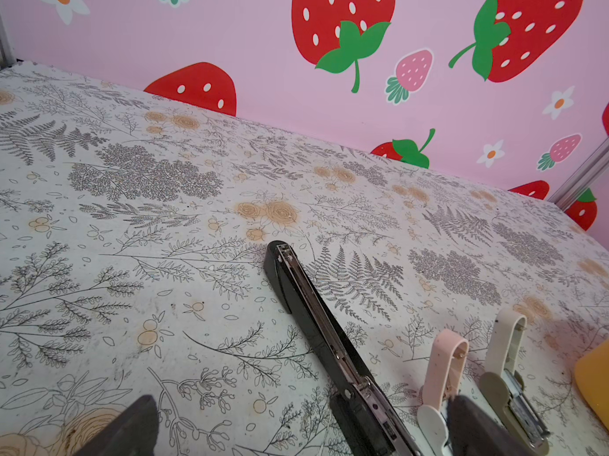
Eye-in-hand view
> What forward advance puts the fingertips level with the pink stapler at column 443, row 372 (m)?
0.089
> Estimate the distance from the fingertips to the long black stapler at column 319, row 330. I need it in m.
0.143
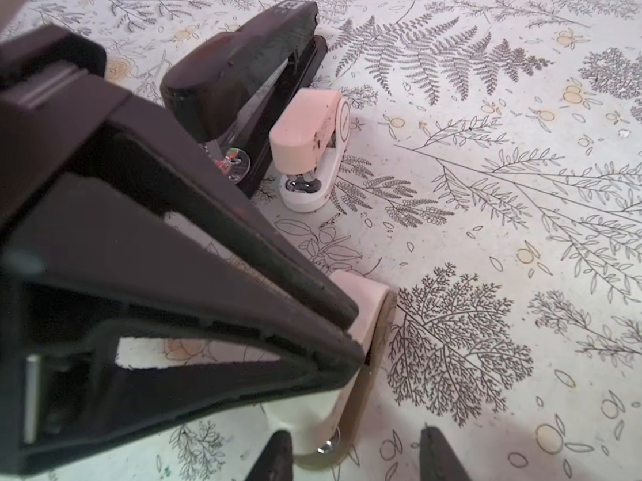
> What forward advance puts the fingertips level with the small white-and-pink stapler at column 312, row 145 (m)?
0.116
> Estimate the distance from the fingertips to the black stapler at column 247, row 69. I need it in m.
0.170
